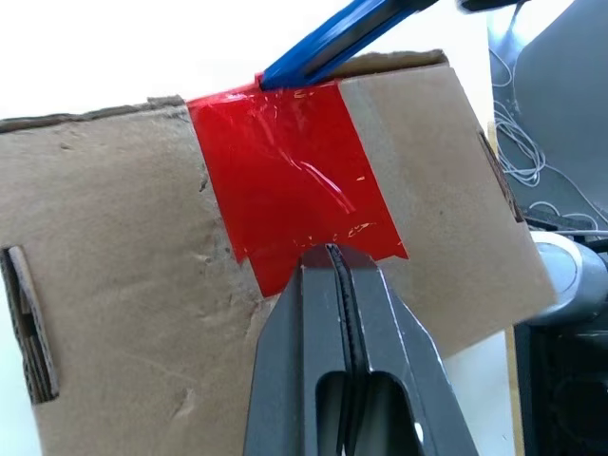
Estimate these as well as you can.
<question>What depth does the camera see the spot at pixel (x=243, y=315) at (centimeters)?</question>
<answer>9.9</answer>
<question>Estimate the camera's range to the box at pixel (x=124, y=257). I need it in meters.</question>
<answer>0.098</answer>
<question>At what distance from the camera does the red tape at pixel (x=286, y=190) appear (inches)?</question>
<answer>4.5</answer>
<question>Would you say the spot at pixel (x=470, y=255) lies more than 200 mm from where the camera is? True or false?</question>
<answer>False.</answer>
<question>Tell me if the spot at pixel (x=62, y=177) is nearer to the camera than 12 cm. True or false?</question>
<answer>True.</answer>
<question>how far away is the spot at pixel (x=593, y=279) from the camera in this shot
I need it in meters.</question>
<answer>0.310</answer>
